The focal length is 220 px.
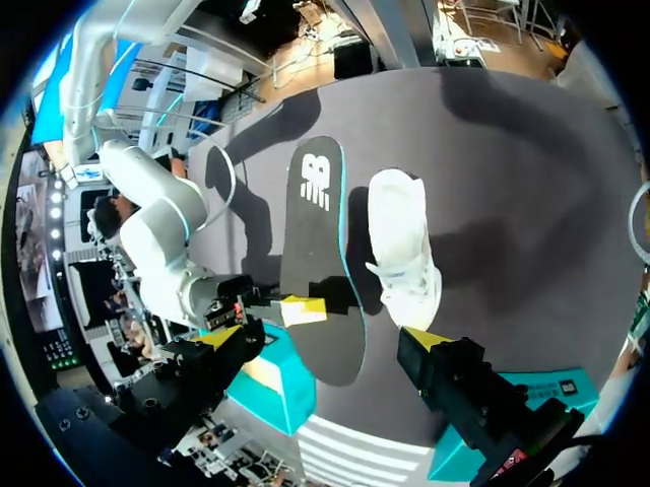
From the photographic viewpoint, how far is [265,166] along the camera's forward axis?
1.750 feet

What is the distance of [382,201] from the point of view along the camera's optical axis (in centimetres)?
30.9

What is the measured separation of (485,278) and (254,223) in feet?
1.875

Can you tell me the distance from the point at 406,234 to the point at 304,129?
357 mm

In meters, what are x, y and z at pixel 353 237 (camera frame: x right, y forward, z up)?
(0.063, 0.433, 0.022)

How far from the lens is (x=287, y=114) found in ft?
1.568

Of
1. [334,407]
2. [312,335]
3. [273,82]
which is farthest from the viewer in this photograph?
[273,82]

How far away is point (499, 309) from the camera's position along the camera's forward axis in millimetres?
292

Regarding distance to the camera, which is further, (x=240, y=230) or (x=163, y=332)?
(x=163, y=332)

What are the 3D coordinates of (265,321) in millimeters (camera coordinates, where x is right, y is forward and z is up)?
(-173, 605, -218)

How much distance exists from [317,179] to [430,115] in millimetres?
323

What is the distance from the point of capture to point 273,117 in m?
0.502

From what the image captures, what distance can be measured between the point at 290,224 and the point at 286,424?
636 mm

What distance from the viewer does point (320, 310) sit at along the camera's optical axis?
0.183 m

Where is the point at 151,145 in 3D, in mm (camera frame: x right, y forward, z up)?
(-3755, 3174, 2265)

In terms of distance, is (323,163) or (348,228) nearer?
(323,163)

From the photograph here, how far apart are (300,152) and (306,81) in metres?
1.606

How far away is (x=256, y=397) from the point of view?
23.57 inches

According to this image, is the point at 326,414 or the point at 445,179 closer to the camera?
the point at 445,179

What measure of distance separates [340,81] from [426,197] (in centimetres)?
33.7

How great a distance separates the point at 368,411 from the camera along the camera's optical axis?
46.1cm

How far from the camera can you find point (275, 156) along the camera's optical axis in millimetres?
513

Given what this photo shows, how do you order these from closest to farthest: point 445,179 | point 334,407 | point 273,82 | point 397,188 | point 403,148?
point 397,188
point 445,179
point 403,148
point 334,407
point 273,82
